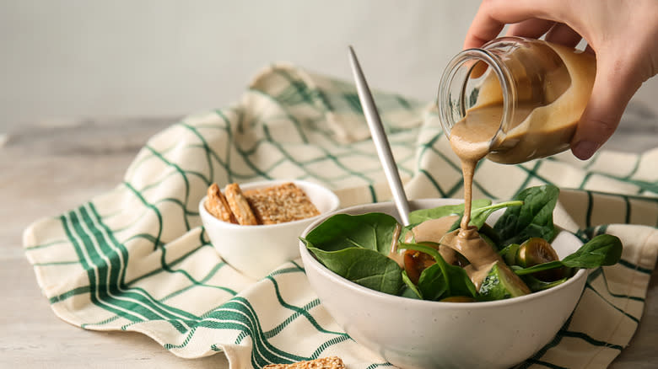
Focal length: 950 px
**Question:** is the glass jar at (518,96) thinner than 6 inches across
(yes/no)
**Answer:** Yes

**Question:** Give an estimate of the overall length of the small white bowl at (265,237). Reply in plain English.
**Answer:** It comes to about 3.7 inches.

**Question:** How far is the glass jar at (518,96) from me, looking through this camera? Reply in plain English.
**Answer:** It's about 22.2 inches away.

